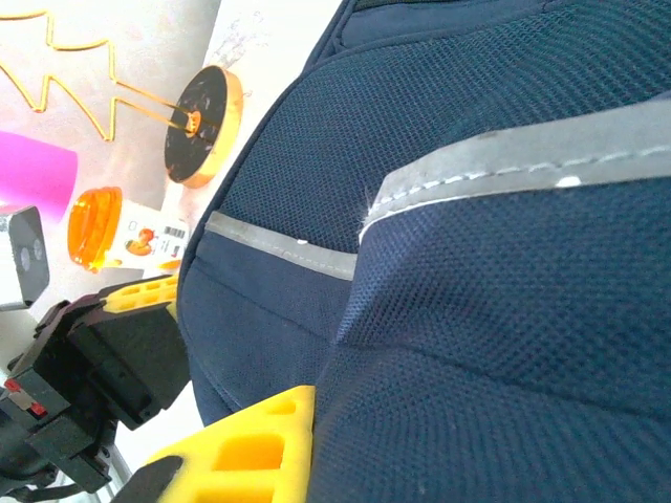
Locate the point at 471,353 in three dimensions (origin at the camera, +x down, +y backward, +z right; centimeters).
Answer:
(1.5, -6.1, 2.0)

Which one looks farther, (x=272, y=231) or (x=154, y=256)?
(x=154, y=256)

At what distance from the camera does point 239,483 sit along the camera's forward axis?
0.192 feet

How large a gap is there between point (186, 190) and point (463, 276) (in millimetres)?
530

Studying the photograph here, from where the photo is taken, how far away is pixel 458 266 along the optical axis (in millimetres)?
66

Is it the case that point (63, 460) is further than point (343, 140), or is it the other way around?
point (63, 460)

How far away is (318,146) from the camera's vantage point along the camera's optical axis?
14.3 centimetres

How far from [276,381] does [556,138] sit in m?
0.105

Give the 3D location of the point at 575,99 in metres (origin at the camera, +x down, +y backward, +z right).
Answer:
(-0.027, -0.071, 0.042)

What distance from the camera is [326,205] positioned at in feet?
0.437

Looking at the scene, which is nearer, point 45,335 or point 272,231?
point 272,231

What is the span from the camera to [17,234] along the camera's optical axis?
0.177 meters

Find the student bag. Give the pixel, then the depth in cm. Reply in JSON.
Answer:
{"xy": [493, 346], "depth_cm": 5.9}

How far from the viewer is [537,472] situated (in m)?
0.047

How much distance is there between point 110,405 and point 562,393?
21.6 centimetres

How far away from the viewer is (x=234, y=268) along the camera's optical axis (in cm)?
15.7

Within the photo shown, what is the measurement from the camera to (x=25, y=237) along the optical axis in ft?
0.607

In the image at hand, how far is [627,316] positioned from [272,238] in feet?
0.374
